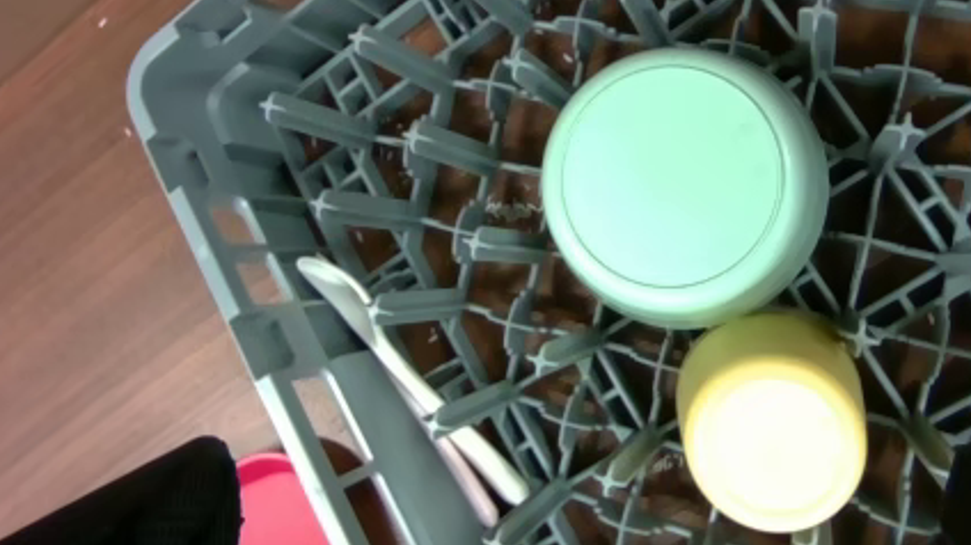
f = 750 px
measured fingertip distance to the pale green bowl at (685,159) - 19 centimeters
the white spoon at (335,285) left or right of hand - left
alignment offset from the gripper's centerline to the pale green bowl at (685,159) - 3 centimeters to the right, 3 centimeters down
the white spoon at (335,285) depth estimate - 36 centimeters
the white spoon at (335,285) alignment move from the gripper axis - 12 centimeters to the left, 11 centimeters down
